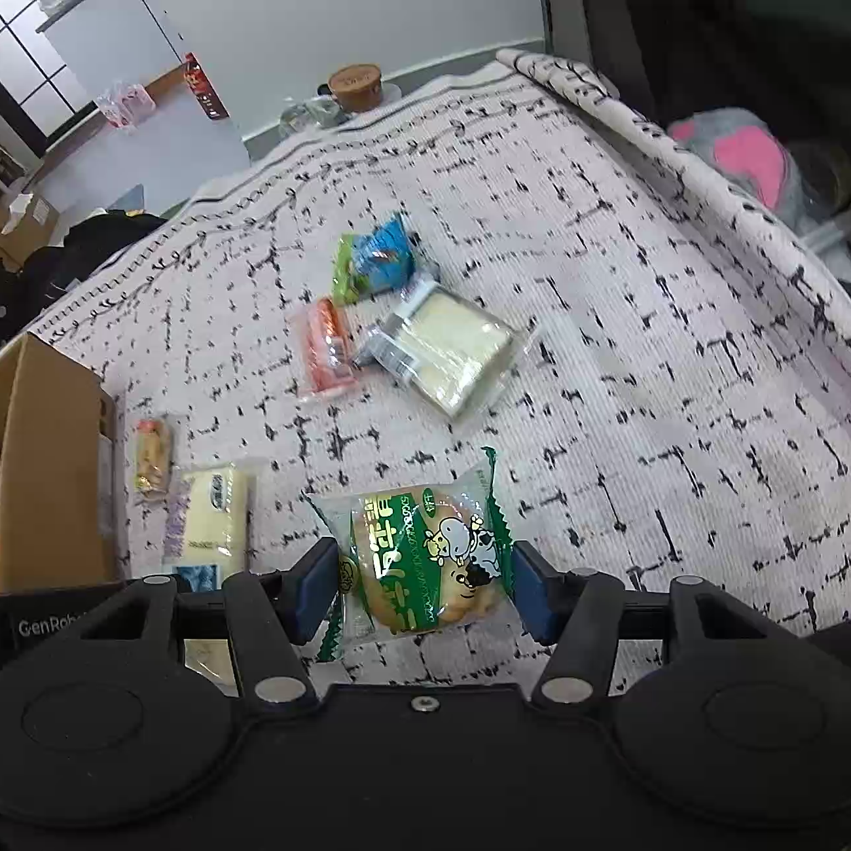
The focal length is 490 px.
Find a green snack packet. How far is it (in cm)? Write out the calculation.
Pixel: (427, 550)
Endpoints: (387, 491), (427, 631)
Apparent size = √((427 - 387)² + (631 - 491)²) = 146 px
Physical size ≈ 4.3 cm
Distance from the camera = focal length × physical size / apparent size = 490 × 4.3 / 146 = 14.4 cm
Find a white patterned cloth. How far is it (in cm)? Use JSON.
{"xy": [704, 409], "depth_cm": 21.1}
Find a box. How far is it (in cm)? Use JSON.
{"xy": [16, 450], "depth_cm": 21.1}
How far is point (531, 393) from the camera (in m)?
0.239
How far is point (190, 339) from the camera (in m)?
0.324
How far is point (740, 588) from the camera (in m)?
0.174
